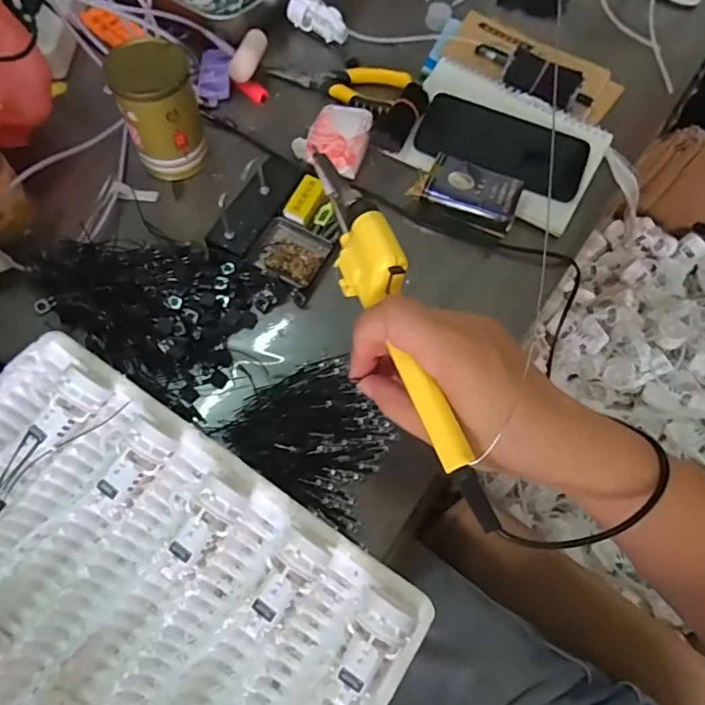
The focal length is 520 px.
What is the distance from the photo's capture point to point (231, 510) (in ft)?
1.120

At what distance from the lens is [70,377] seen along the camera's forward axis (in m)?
0.364

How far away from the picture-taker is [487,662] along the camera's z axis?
41.4cm

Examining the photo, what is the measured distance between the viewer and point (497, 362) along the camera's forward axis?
0.870 ft

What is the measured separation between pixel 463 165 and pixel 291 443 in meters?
0.309

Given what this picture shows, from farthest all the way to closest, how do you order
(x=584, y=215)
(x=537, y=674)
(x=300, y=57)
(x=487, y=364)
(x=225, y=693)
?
(x=300, y=57)
(x=584, y=215)
(x=537, y=674)
(x=225, y=693)
(x=487, y=364)

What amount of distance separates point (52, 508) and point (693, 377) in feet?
2.313

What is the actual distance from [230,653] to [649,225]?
791mm

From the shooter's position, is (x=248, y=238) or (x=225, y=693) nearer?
(x=225, y=693)

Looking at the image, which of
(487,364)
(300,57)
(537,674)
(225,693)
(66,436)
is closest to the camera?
(487,364)

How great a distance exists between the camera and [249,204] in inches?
18.68

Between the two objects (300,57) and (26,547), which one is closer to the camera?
(26,547)

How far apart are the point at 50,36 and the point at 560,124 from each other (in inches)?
20.95

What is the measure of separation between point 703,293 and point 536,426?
0.671 meters

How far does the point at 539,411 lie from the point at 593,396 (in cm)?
46.1

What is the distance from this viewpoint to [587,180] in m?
0.524

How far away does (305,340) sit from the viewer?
44.6cm

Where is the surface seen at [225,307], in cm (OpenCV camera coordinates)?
(-10.8, -3.8, 44.8)

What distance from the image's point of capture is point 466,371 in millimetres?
261

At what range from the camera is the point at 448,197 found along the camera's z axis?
18.93 inches

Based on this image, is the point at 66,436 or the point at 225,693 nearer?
the point at 225,693

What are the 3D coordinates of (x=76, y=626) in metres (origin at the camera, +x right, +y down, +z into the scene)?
(-0.182, 0.181, 0.346)

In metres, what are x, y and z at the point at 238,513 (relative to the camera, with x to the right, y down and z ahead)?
(-0.076, 0.106, 0.345)
